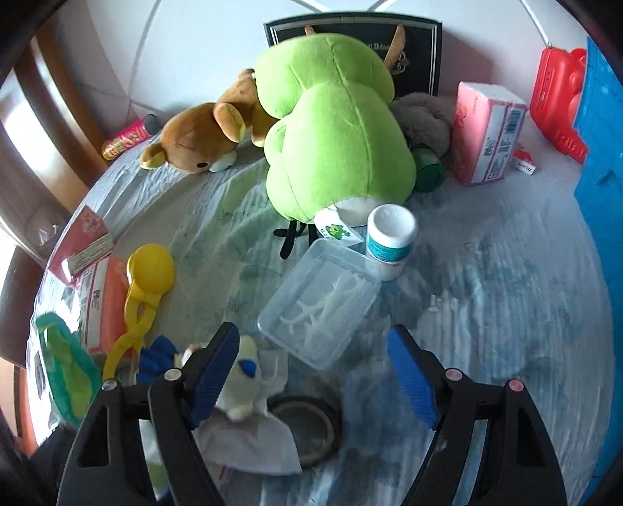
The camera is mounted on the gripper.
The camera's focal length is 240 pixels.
Q1. dist the brown bear at pixel (195, 140) to the black tape roll at pixel (312, 428)?
A1. I'd say 30.7 cm.

Q2. In this photo, does the big lime plush at pixel (335, 132) lie less than 21 cm from the point the shot was taken from?
A2. Yes.

Q3. What's the 3D distance the spot at pixel (377, 342) to the teal-banded bottle at pixel (389, 241)?
A3. They're about 7.6 cm apart.

Q4. What's the z-distance of the black tape roll at pixel (312, 428) from the camera?
A4. It's 13.7 cm away.

Q5. hey which is further back, the pink carton at pixel (487, 132) or the brown bear at pixel (195, 140)
A5. It would be the brown bear.

Q6. i need the depth for the teal-banded bottle at pixel (389, 241)
A6. Its depth is about 14.5 cm.

Q7. Which is nearer to the camera, would you say: the spot at pixel (131, 336) or the spot at pixel (417, 180)?
A7. the spot at pixel (131, 336)

Q8. Estimate the camera's range to the spot at pixel (427, 115).
A8. It's about 19.9 cm away.

